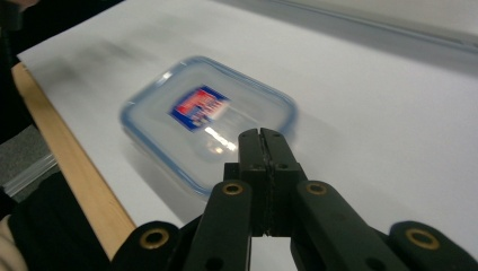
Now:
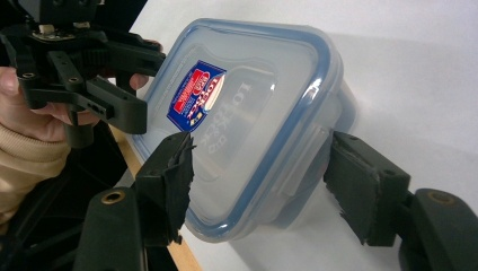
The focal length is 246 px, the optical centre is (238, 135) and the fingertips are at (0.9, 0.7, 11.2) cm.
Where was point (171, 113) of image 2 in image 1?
[174, 112]
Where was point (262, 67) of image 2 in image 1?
[254, 105]
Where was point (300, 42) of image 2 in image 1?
[279, 100]
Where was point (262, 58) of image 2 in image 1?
[255, 100]
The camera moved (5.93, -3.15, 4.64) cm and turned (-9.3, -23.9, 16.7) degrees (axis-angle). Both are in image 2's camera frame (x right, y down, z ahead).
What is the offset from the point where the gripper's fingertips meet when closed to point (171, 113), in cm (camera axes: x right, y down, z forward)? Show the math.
Same point in image 1: (174, 112)
Lens distortion: small
Corrected for the turn = (174, 112) rotated by (9.3, 23.9, -16.7) degrees = (267, 76)
Parallax in x = 267 - 171 = 96 px
Pixels from centre = 267 - 238 = 29 px
Depth = (focal length × move right - pixels from centre × move ahead) / parallax = (246 × 5.93 - 29 × 4.64) / 96 = (1458.78 - 134.56) / 96 = 1324.22 / 96 = 13.8 cm
Right of the camera = (x - centre x) × depth / focal length = (171 - 238) × 13.8 / 246 = -3.8 cm
Down from the camera = (y - centre y) × depth / focal length = (113 - 135) × 13.8 / 246 = -1.2 cm
Offset = (right, down, depth) - fingertips = (-3.8, -1.2, 13.8) - (0.9, 0.7, 11.2) = (-4.7, -1.9, 2.6) cm
If I closed now, would that point be between the fingertips? no
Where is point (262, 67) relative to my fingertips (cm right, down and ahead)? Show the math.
Same point in image 1: (254, 105)
Lens distortion: small
Corrected for the turn = (254, 105) rotated by (9.3, 23.9, -16.7) degrees = (350, 37)
Parallax in x = 350 - 262 = 88 px
Pixels from centre = 350 - 238 = 112 px
Depth = (focal length × move right - pixels from centre × move ahead) / parallax = (246 × 5.93 - 112 × 4.64) / 88 = (1458.78 - 519.68) / 88 = 939.1 / 88 = 10.7 cm
Right of the camera = (x - centre x) × depth / focal length = (262 - 238) × 10.7 / 246 = 1.0 cm
Down from the camera = (y - centre y) × depth / focal length = (67 - 135) × 10.7 / 246 = -3.0 cm
Offset = (right, down, depth) - fingertips = (1.0, -3.0, 10.7) - (0.9, 0.7, 11.2) = (0.1, -3.7, -0.5) cm
If I closed now, would that point be between the fingertips? no
